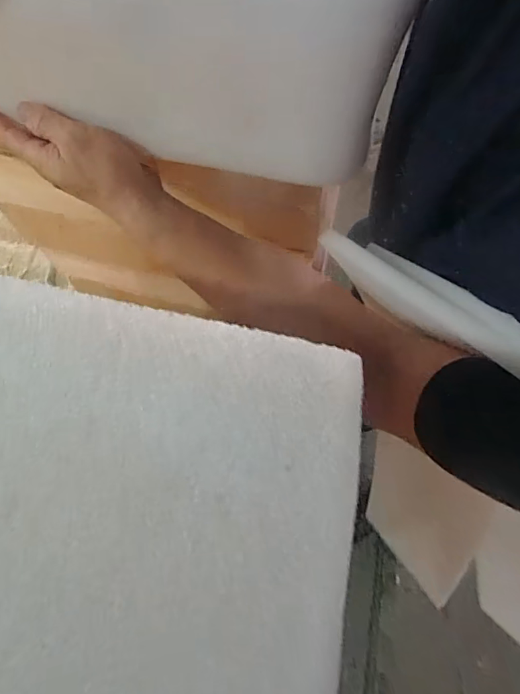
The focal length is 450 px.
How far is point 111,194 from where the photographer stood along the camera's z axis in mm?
291

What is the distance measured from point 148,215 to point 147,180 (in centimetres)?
2.8

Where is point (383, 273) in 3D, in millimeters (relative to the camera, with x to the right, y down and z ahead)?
(78, -52, 294)

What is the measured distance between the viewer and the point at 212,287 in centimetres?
31.0

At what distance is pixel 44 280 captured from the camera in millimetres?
1071

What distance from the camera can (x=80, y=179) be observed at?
28.3 cm

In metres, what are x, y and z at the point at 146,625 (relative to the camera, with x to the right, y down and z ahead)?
(-0.061, 0.137, 0.260)

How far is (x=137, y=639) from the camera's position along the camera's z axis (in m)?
0.253

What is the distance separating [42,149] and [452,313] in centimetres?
29.4

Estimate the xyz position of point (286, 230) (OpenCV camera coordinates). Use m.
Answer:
(0.031, -0.143, 0.514)

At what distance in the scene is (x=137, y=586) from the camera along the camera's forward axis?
27.9 centimetres

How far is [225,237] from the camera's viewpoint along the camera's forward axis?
0.321 meters

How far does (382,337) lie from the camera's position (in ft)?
1.065

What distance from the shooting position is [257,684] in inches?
9.62

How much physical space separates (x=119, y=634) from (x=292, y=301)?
208mm
